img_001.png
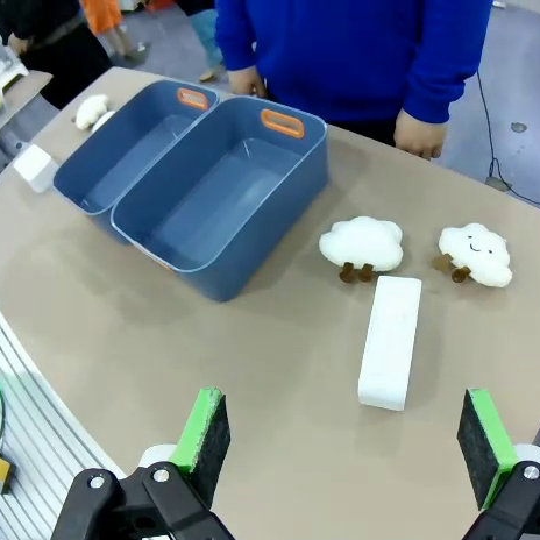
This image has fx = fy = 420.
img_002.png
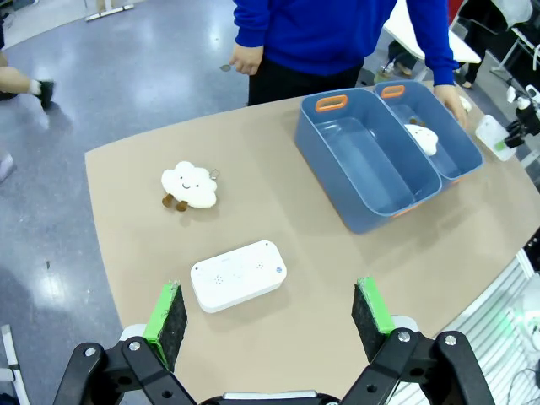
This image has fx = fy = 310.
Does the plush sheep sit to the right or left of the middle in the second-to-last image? Right.
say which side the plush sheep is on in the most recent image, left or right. Left.
